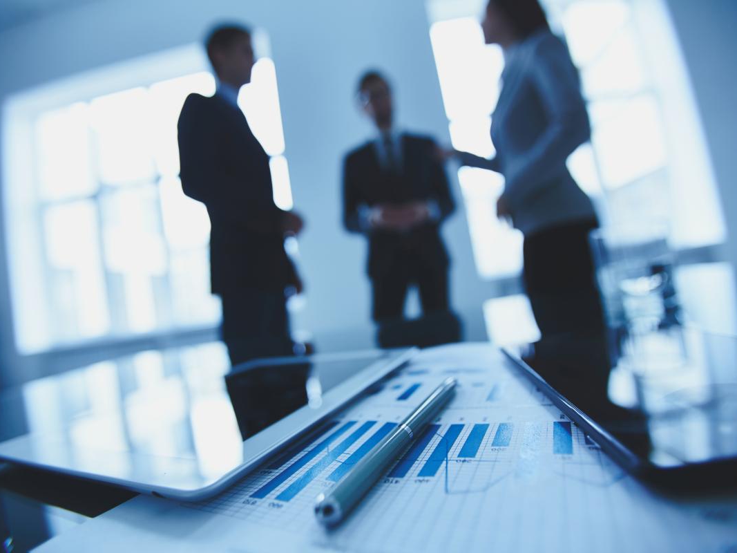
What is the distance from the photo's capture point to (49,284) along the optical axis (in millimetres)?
3385

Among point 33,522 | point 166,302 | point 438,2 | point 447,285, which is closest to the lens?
point 33,522

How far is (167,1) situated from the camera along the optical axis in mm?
2943

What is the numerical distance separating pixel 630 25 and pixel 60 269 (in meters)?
5.53

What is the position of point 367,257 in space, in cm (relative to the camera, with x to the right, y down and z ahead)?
(0, -8, 139)

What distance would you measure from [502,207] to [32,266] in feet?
14.3

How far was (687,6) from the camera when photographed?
2.52 metres

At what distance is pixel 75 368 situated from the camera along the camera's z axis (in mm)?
3184

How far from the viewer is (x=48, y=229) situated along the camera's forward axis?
11.2 ft

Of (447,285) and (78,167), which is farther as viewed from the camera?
(78,167)

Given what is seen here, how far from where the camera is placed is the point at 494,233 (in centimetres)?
277

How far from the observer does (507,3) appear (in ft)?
2.95

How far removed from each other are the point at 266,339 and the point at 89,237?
3.49 m

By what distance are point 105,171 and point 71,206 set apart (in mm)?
500

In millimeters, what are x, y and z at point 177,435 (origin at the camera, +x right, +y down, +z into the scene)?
(-146, 122, 260)

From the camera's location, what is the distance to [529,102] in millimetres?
926

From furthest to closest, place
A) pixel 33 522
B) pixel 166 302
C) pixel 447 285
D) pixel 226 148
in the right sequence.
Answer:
1. pixel 166 302
2. pixel 447 285
3. pixel 226 148
4. pixel 33 522

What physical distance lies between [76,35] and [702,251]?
217 inches

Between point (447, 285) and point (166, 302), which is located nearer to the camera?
point (447, 285)

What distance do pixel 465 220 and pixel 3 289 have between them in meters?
4.23

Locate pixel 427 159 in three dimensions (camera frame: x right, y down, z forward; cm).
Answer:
(28, -55, 162)

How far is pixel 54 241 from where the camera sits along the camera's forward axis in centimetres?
341

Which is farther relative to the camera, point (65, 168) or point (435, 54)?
point (65, 168)
